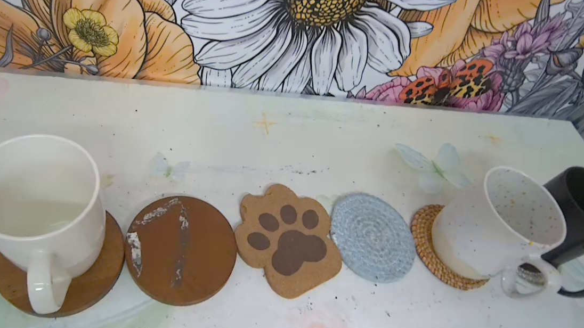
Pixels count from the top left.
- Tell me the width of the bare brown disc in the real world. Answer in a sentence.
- My estimate is 4.3 inches.
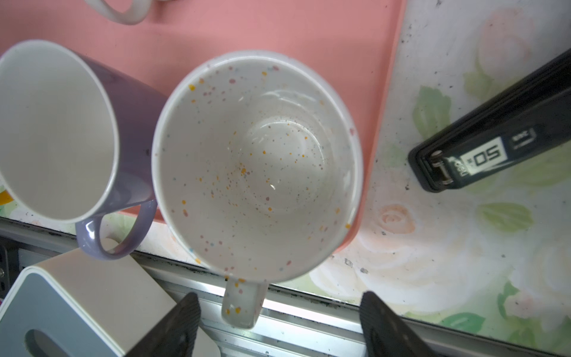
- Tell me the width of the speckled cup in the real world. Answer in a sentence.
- My estimate is 3.4 inches.
